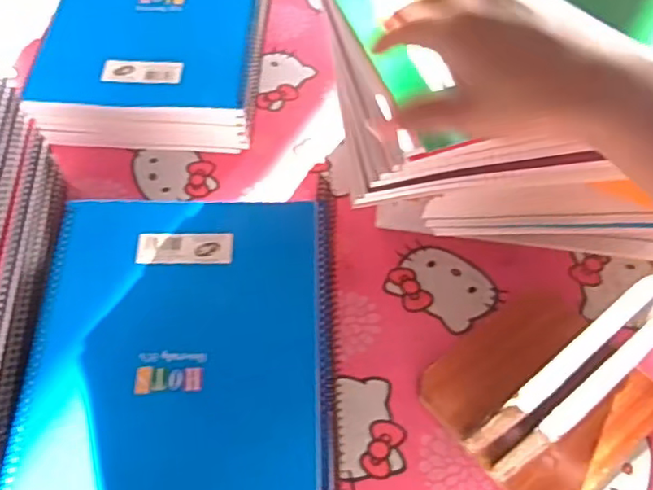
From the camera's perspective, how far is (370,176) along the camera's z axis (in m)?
0.43

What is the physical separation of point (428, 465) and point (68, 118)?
42.5cm

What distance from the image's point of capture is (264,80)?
0.65m

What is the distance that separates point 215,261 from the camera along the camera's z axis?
462 mm

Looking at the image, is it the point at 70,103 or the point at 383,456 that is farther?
the point at 70,103

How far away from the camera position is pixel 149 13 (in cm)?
61.7

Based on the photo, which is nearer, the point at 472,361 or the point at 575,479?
the point at 575,479

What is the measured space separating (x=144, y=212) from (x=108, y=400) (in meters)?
0.16

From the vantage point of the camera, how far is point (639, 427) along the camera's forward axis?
458 millimetres

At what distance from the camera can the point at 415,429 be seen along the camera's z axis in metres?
0.46

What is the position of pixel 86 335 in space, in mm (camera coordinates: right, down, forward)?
(-171, 65, 422)

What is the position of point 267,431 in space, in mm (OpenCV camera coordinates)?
(-40, 123, 394)

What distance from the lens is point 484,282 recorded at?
52.4 centimetres

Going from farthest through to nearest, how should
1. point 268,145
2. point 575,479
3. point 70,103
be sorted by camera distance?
point 268,145, point 70,103, point 575,479

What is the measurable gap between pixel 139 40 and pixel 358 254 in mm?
298

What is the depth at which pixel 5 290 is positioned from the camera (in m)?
0.43

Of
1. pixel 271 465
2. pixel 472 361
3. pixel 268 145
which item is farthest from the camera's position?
pixel 268 145

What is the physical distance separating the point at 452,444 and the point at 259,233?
0.22 m

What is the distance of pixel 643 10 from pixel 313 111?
29.3 cm

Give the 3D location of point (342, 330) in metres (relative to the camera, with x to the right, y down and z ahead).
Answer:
(0.012, 0.070, 0.494)

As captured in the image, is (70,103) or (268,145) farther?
(268,145)

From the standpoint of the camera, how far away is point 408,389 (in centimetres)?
47.1

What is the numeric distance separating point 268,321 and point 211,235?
0.09m
